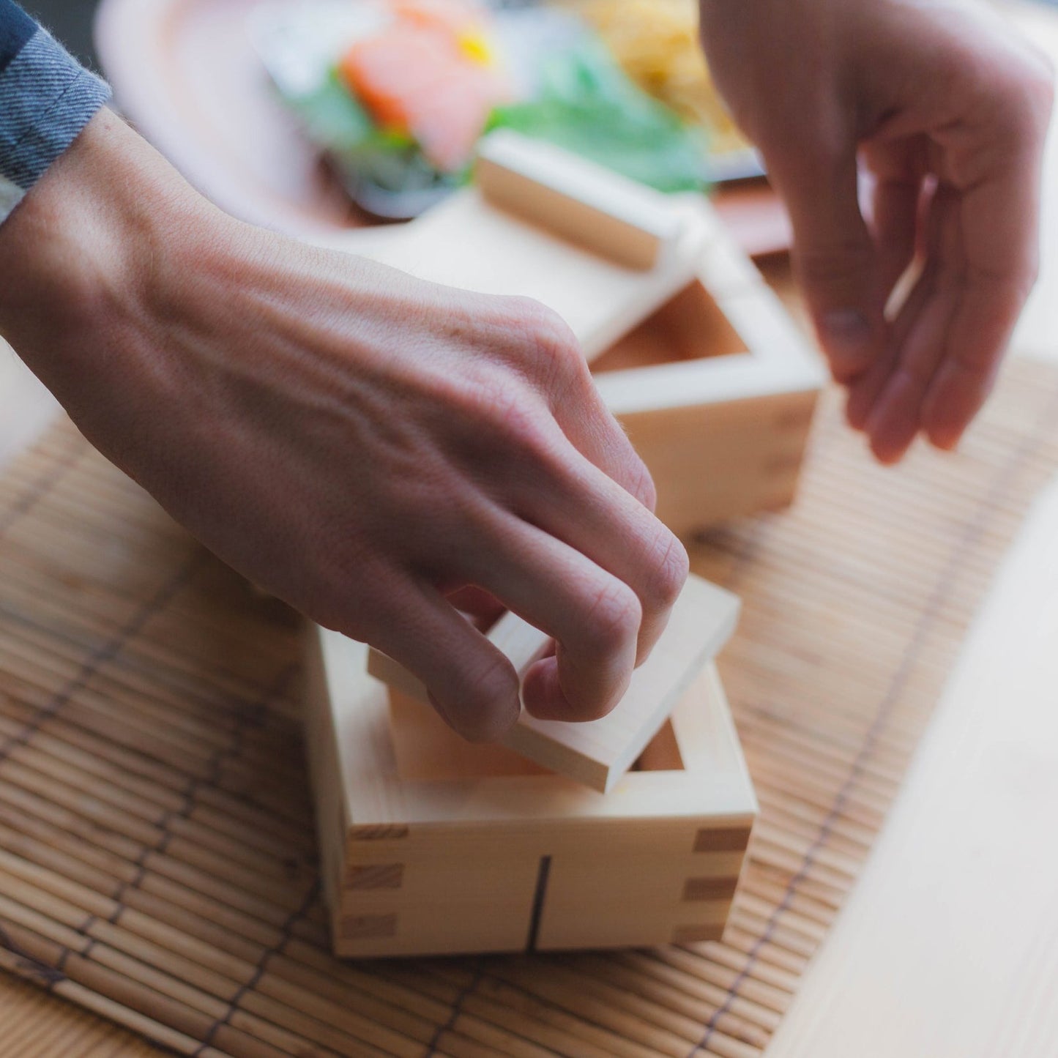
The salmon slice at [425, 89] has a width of 42 millimetres.
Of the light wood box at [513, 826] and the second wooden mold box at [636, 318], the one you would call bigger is the second wooden mold box.
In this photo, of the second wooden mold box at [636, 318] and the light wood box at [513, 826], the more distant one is the second wooden mold box.
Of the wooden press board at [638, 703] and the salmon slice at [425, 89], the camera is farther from the salmon slice.
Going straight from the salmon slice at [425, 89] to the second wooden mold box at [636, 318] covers 220 millimetres.
